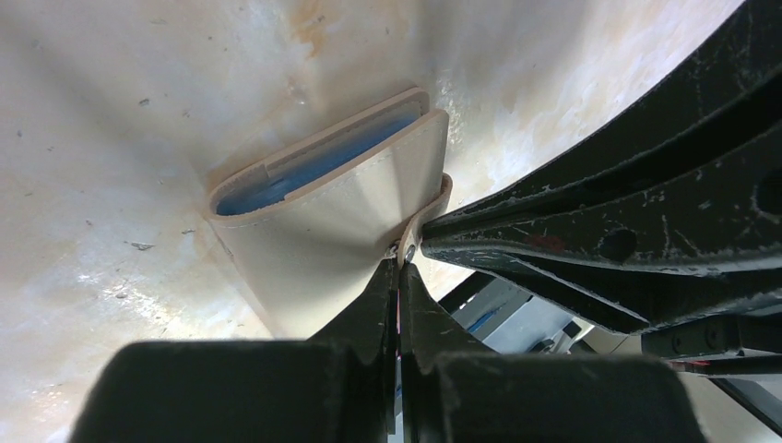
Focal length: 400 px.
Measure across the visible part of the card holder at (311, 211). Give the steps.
Real span ~ 7.4 cm
Edge pixels: (239, 271), (442, 169)
Apparent span = sqrt((442 - 239)**2 + (271 - 169)**2) = 227 px
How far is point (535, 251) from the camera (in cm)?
11.1
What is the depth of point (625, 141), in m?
0.096
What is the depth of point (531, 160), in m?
0.222
